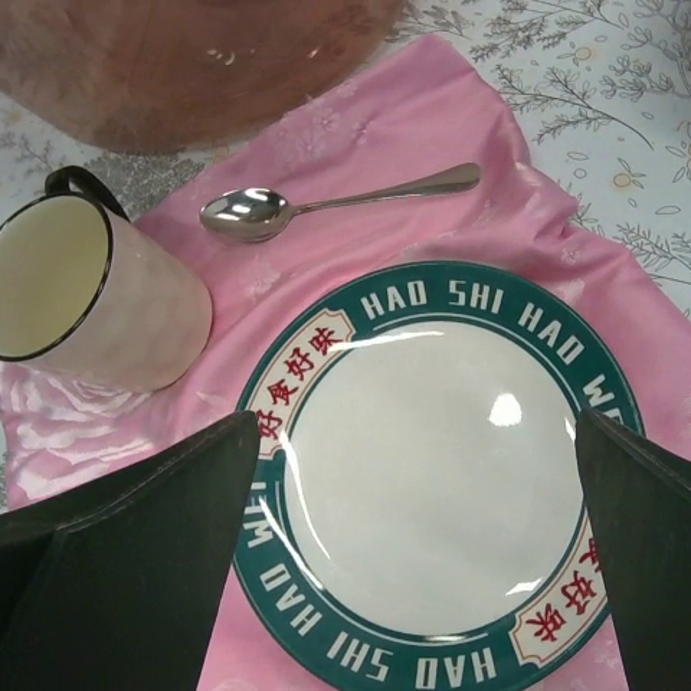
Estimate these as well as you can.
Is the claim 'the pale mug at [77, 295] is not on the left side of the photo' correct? no
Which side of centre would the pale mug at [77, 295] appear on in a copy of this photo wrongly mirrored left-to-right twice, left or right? left
